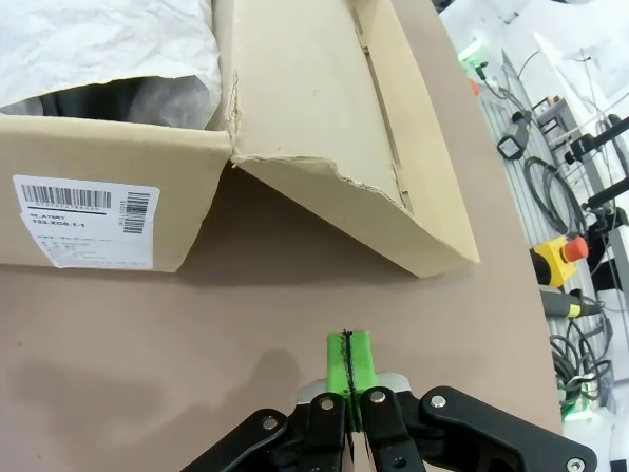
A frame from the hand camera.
Depth reading at the barcode label seen at (x=84, y=221)?
1) 3 inches
2) 5 inches
3) 1 inch
2
Say the depth of the point at (x=429, y=159).
1) 8 inches
2) 12 inches
2
What is the distance between the camera and the point at (x=156, y=52)?
1) 8 inches
2) 4 inches
2
Work out how far the barcode label seen at (x=84, y=221) is from the point at (x=429, y=159).
1) 5 inches
2) 10 inches
3) 7 inches
4) 15 inches
2
Estimate how far from the lens the point at (x=617, y=178) is.
1) 18 inches
2) 10 inches
3) 33 inches
3
Measure how far the point at (x=617, y=178) and the point at (x=156, y=52) are from each other.
1) 46 inches
2) 87 inches
1
The point at (x=474, y=156) or the point at (x=159, y=359), farther from camera?
1) the point at (x=474, y=156)
2) the point at (x=159, y=359)
1
is the point at (x=282, y=147) behind the point at (x=229, y=279) depth-wise
1) No
2) Yes
1
